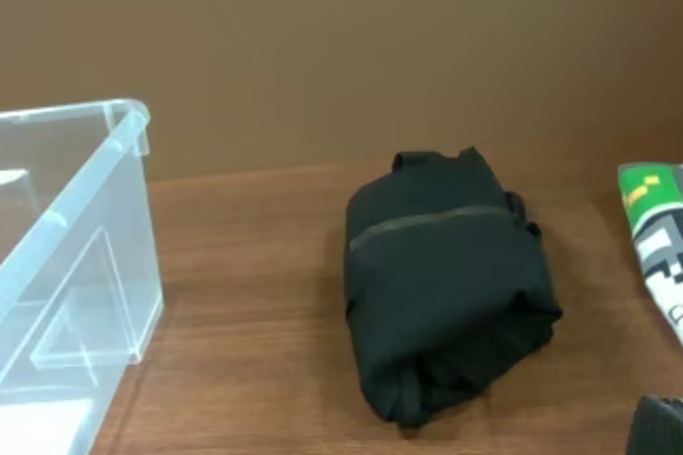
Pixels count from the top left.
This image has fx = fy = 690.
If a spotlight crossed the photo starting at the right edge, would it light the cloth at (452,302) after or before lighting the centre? before
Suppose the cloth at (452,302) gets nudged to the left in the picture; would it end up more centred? yes
